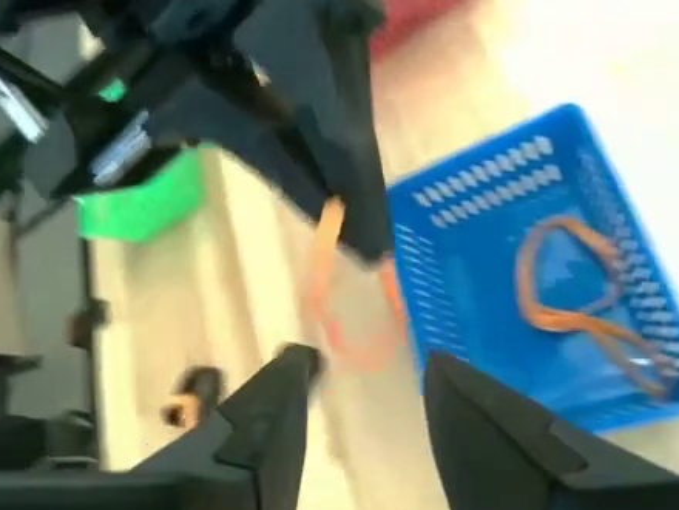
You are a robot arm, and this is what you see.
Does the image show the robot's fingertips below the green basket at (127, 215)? Yes.
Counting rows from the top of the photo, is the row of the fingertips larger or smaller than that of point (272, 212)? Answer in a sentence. The row number is larger for the fingertips.
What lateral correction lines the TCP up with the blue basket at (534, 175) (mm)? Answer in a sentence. Taken left-right from the claw, the blue basket at (534, 175) is located 109 millimeters right.
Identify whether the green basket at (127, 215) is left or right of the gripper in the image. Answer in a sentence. Relative to my fingers, the green basket at (127, 215) is on my left.
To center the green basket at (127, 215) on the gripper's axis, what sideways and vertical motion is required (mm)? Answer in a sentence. In the end effector's frame, pointing the fingers straight at the green basket at (127, 215) calls for a shift of 182 millimeters left and 43 millimeters down.
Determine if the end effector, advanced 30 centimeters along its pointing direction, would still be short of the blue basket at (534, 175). no
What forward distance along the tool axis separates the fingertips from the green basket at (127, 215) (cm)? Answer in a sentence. Ignoring sideways offset, the green basket at (127, 215) is ahead of the fingertips along the gripper's axis by 33.3 centimeters.
